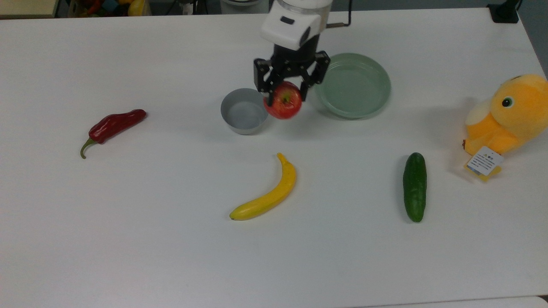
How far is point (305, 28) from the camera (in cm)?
56.3
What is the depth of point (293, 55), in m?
0.637
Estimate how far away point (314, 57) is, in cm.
68.9
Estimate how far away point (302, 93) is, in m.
0.757
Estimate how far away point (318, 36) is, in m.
0.631
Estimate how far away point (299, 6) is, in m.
0.564
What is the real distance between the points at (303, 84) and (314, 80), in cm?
2.5
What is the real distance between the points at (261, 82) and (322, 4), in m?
0.179
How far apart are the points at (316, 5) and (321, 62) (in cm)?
15.2
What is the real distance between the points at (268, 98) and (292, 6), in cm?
20.3
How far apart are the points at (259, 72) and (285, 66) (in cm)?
4.8
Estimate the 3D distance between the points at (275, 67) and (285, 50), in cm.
4.6
